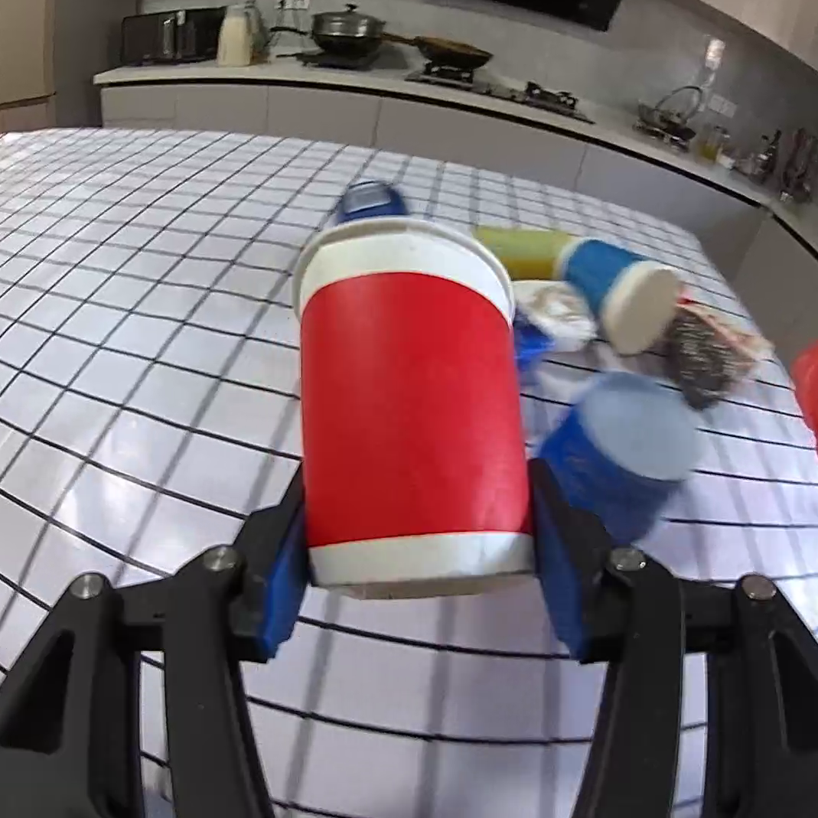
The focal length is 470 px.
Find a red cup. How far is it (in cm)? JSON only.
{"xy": [415, 478], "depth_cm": 7.9}
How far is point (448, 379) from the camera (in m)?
0.088
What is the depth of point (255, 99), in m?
1.487
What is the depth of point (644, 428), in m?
0.193
